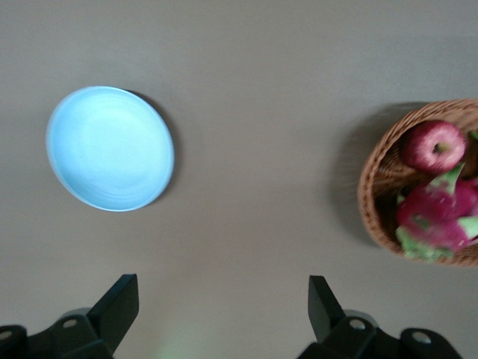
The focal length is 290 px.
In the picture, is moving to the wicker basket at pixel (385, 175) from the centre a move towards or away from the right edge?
towards
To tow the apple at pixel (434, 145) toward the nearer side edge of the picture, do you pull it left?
no
